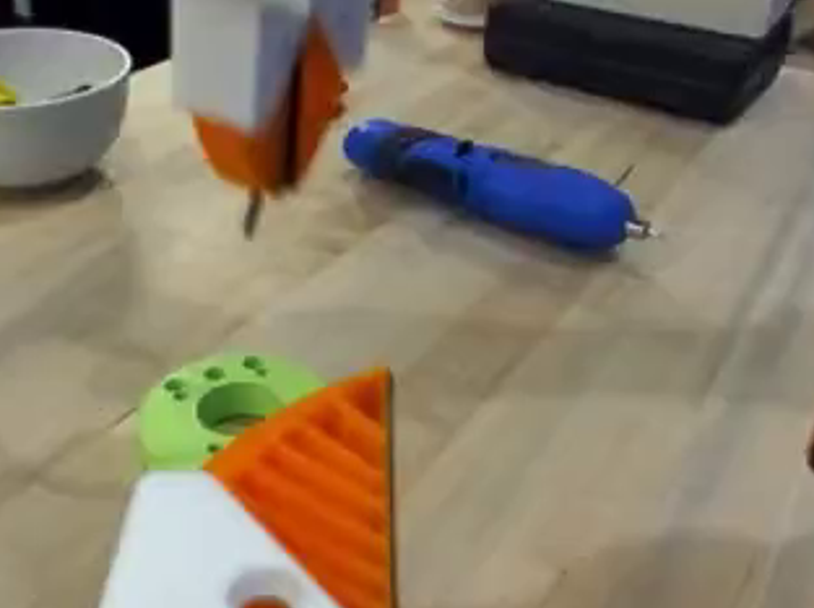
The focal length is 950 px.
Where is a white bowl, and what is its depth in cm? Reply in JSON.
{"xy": [11, 146], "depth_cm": 57.1}
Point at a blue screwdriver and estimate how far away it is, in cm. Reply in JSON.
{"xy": [550, 201], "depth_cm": 57.0}
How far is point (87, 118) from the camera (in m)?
0.58
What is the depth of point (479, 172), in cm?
59.4
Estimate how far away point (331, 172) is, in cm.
66.9
